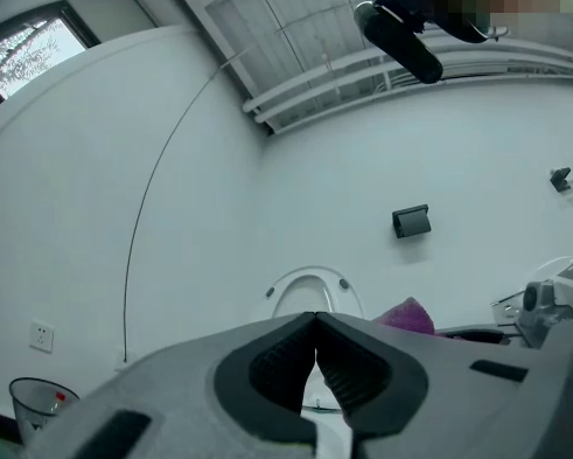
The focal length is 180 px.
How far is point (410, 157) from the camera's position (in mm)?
959

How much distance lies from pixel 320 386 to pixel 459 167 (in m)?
1.305

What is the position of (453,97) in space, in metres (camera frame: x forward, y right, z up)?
(0.988, 1.559, 1.304)

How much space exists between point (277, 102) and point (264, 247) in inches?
67.42

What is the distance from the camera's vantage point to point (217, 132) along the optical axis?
1316 millimetres

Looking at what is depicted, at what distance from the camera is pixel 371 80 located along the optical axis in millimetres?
1526

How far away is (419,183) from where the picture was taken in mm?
844

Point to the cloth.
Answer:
(409, 317)

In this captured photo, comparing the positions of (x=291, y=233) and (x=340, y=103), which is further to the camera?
(x=340, y=103)

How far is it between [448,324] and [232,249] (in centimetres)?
128.0

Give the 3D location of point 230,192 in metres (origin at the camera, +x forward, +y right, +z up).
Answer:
(1.335, -0.434, 0.285)

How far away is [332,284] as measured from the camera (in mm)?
519

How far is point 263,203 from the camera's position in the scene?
1.470m

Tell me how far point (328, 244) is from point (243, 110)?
1.721 m

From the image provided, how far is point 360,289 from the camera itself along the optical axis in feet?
2.520

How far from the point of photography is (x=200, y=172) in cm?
110.2

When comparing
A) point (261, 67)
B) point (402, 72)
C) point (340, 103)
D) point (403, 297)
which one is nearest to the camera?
point (403, 297)

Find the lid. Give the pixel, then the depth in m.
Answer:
(311, 289), 0.577 m

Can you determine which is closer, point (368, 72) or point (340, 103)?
point (368, 72)
